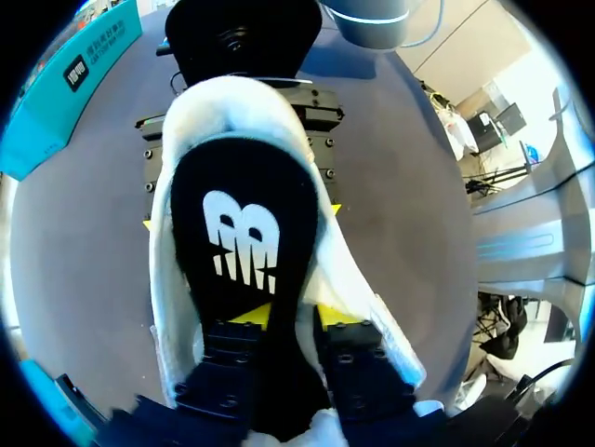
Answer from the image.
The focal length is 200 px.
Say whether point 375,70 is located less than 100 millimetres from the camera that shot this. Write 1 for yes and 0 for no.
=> 0
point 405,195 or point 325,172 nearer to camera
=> point 325,172
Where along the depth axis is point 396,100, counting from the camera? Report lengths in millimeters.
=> 234 millimetres
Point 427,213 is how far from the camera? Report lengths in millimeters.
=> 202 millimetres
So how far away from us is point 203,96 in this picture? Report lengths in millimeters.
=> 44 millimetres
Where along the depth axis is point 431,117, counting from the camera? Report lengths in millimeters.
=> 253 millimetres
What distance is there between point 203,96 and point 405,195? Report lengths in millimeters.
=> 217 millimetres
